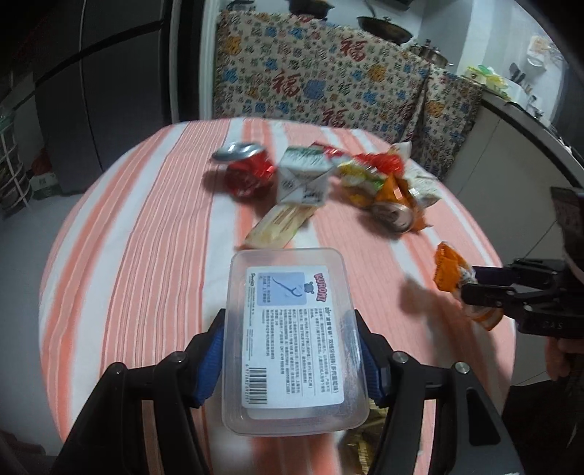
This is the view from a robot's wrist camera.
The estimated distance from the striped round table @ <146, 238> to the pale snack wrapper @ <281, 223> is 13.6 cm.
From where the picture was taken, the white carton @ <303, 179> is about 19.7 cm away.
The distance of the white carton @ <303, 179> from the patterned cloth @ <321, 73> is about 85.1 cm.
